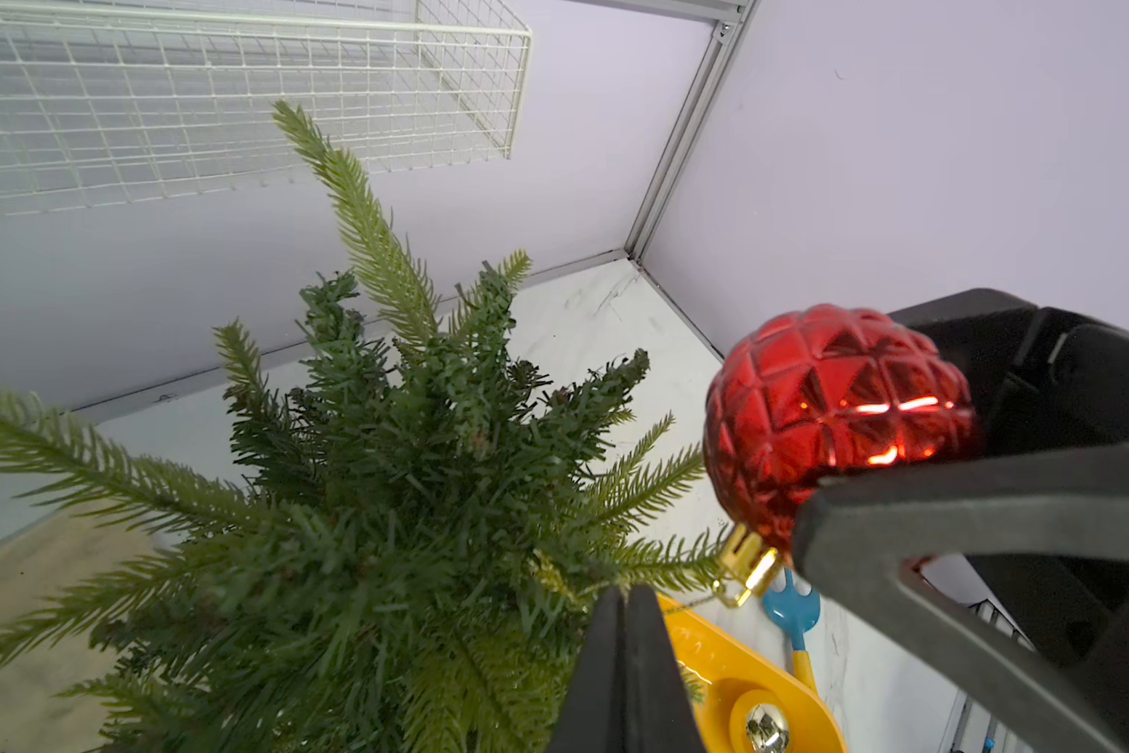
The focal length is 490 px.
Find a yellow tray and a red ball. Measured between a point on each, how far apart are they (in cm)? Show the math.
Yellow tray: at (733, 671), depth ≈ 47.5 cm
Red ball: at (835, 395), depth ≈ 9.3 cm
Offset in the image plane ≈ 30.0 cm
Depth offset = 47.5 − 9.3 = 38.2 cm
Distance = √(offset in the image plane² + depth offset²) = √(30.0² + 38.2²) = 48.6 cm
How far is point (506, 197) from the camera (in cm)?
61.9
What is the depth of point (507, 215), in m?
0.641
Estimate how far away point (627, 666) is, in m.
0.073
